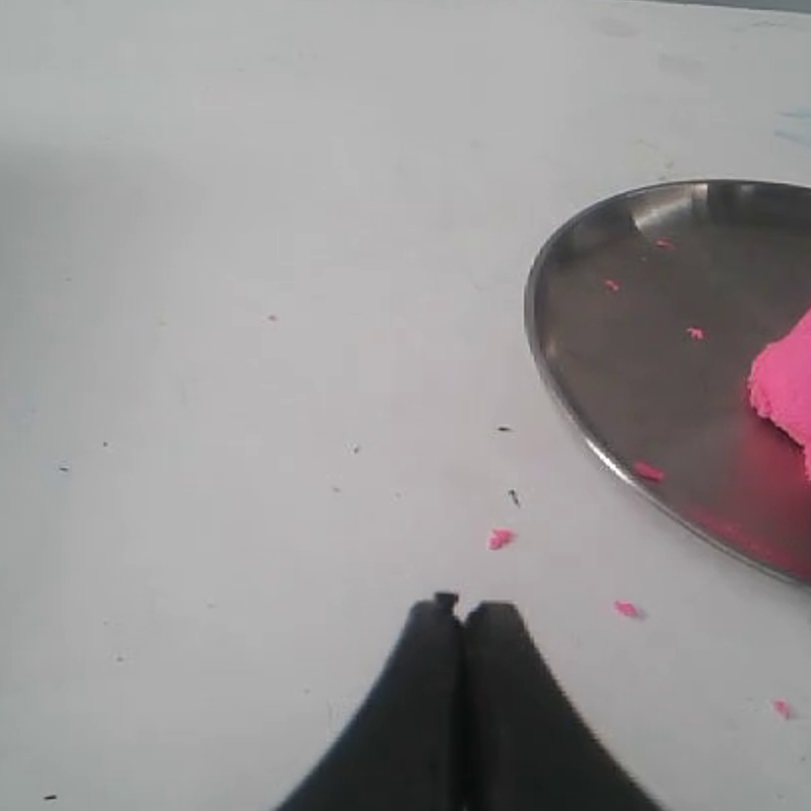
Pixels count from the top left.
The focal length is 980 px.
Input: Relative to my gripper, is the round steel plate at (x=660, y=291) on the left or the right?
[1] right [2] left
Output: [1] right
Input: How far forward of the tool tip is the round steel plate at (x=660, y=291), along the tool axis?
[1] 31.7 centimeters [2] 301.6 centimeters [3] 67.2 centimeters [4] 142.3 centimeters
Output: [1] 31.7 centimeters
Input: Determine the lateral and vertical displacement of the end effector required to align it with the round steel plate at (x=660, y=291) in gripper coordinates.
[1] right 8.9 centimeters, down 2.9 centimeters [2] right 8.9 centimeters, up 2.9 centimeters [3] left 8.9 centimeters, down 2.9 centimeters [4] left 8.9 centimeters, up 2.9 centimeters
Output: [1] right 8.9 centimeters, down 2.9 centimeters
